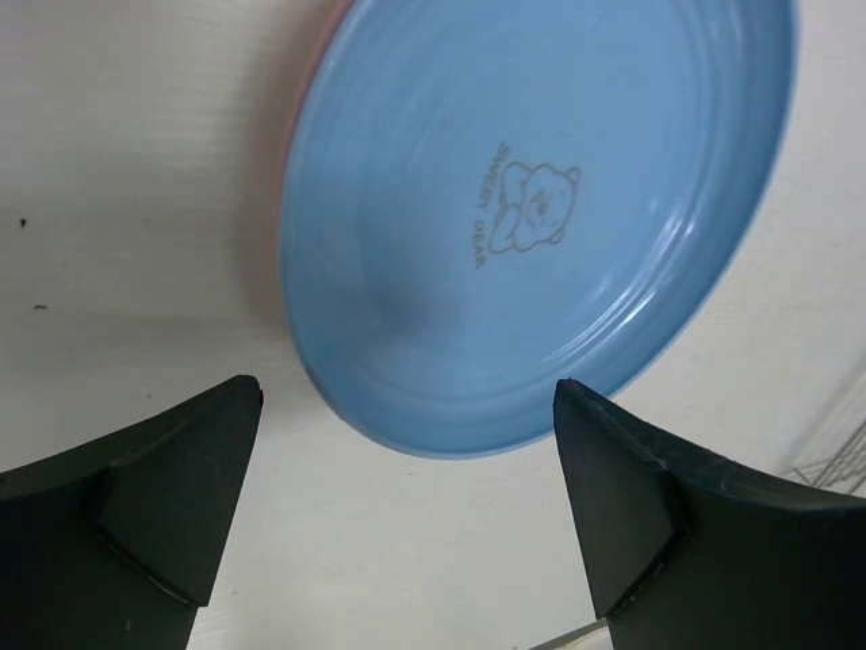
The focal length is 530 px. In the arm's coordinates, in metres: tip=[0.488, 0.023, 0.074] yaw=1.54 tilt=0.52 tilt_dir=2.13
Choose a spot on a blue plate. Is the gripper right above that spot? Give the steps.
Blue plate: pixel (524, 182)
Where the gripper would land: (354, 313)
Gap right in the picture ≈ 0.068 m
Gap up in the picture ≈ 0.035 m
Picture right, in the arm's axes = (cos(yaw), sin(yaw)) = (cos(1.54), sin(1.54)) = (0.031, 1.000)
Picture up, in the arm's axes = (-sin(yaw), cos(yaw)) = (-1.000, 0.031)
Move = gap right · picture right + gap up · picture up = 0.068 · (0.031, 1.000) + 0.035 · (-1.000, 0.031) = (-0.033, 0.069) m
New position = tip + move = (0.488, 0.023) + (-0.033, 0.069) = (0.455, 0.092) m
Length of the move = √((-0.033)² + 0.069²) = 0.076 m
Lined up (within 0.02 m)? 0.076 ≥ 0.02, so no
